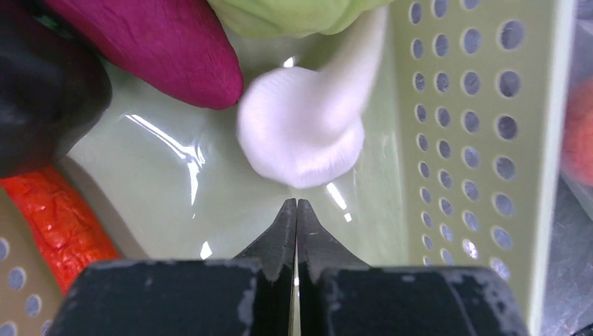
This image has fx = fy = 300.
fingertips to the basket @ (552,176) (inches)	3.9
